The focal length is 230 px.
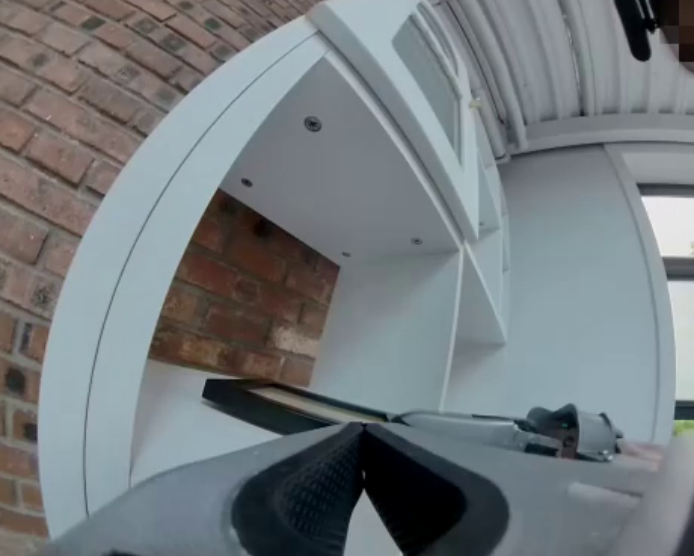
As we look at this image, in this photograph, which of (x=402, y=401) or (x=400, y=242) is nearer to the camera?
(x=402, y=401)

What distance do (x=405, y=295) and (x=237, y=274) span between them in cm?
27.5

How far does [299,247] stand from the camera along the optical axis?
0.468 meters

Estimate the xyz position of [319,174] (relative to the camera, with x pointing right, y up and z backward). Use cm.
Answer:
(-2.9, 10.7, -23.1)

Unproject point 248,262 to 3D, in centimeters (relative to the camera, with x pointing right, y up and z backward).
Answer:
(-17.2, 3.0, -38.7)

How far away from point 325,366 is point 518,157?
1.920m

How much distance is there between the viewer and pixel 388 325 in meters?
0.305

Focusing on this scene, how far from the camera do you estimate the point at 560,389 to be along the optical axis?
564 millimetres

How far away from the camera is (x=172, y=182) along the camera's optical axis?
6.9 cm

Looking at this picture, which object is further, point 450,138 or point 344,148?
point 450,138

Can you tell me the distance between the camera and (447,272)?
0.281m

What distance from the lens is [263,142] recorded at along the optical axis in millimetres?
205

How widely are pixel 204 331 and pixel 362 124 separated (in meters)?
0.346

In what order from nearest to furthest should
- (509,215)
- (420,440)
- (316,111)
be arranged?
(420,440) < (316,111) < (509,215)

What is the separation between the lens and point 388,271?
34.8 cm

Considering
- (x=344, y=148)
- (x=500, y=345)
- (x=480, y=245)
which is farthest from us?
(x=500, y=345)

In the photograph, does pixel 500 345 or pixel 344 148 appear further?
pixel 500 345

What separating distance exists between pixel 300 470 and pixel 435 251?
0.298 meters

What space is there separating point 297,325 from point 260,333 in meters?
0.084

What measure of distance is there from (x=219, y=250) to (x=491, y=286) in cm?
68.1

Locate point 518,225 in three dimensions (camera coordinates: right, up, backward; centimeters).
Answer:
(96.3, 32.9, -110.6)

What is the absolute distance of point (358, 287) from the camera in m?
0.376

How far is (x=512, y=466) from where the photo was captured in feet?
0.157
